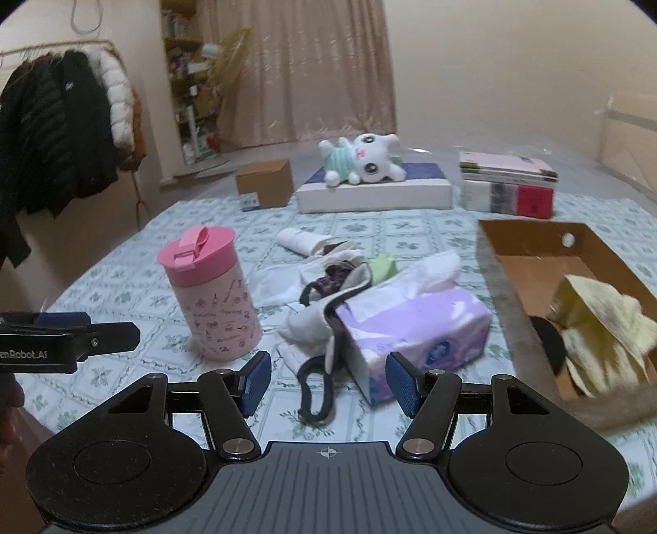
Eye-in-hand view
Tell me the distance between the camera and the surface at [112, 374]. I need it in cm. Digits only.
32.5

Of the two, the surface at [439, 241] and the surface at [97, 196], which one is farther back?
surface at [97, 196]

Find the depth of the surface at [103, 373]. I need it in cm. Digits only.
32.6

